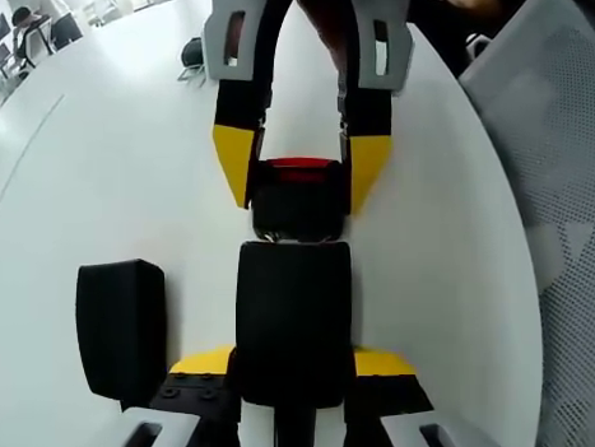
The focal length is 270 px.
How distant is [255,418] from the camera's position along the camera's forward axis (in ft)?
0.375

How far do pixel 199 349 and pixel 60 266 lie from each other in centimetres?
14.2

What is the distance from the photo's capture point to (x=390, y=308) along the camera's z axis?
14.0cm

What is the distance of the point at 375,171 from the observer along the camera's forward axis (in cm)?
13.6

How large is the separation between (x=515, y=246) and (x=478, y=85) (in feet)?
0.561

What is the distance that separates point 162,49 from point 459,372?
484mm

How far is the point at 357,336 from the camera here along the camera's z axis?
13.4cm

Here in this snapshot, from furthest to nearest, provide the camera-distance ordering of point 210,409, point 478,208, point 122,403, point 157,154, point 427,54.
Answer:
point 427,54, point 157,154, point 478,208, point 122,403, point 210,409

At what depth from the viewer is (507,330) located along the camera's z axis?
126mm

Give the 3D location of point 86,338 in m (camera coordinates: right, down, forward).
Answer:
(-0.119, 0.066, 0.108)

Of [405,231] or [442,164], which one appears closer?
[405,231]

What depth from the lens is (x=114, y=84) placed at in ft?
0.872

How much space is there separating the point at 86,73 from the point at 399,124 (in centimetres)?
49.9

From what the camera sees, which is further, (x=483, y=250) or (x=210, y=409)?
(x=483, y=250)

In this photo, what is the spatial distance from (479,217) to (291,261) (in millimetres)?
144

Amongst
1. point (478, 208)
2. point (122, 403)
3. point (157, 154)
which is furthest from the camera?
point (157, 154)

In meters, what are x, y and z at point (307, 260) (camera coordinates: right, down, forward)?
(0.004, 0.016, 0.117)

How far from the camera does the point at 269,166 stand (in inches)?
5.75

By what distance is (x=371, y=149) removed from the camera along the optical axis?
12.9 cm

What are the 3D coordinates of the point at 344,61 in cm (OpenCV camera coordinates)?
(2.4, -8.0, 11.6)

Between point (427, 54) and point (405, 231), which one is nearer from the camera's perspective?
point (405, 231)

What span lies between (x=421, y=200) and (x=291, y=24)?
308 mm

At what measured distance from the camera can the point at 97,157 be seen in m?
0.203
